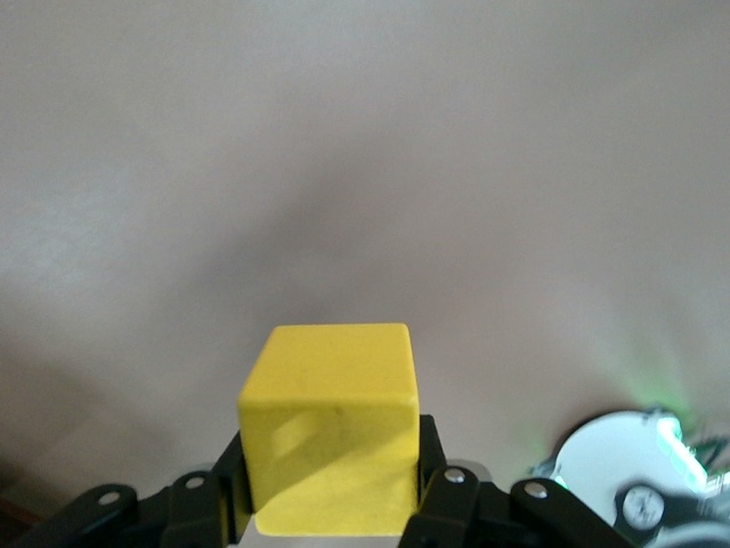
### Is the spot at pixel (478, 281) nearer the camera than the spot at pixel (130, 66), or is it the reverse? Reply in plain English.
The spot at pixel (130, 66) is closer.

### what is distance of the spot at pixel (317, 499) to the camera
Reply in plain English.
It's 12.2 centimetres away.

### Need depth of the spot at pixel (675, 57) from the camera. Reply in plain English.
Depth: 36.8 centimetres.

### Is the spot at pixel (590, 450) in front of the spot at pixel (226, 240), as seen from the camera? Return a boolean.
False

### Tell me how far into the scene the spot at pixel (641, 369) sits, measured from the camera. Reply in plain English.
I'd say 51.8 centimetres.

